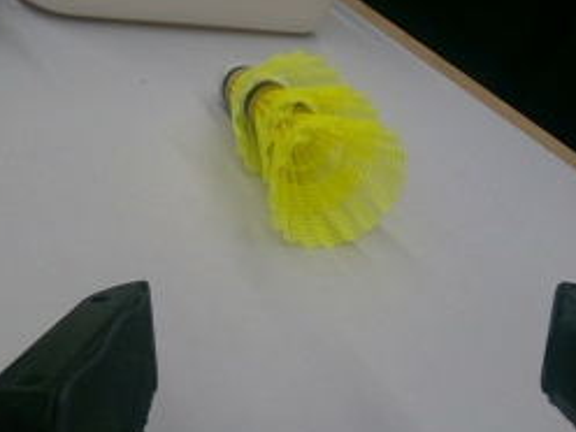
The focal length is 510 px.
**real length of the yellow shuttlecock, in cm? Round it.**
10 centimetres

**Can you tell whether the yellow shuttlecock is broader than 3 centimetres? (Y/N)**
Y

**Estimate the distance from the camera to the yellow shuttlecock. Use cm. Round it.**
24 centimetres

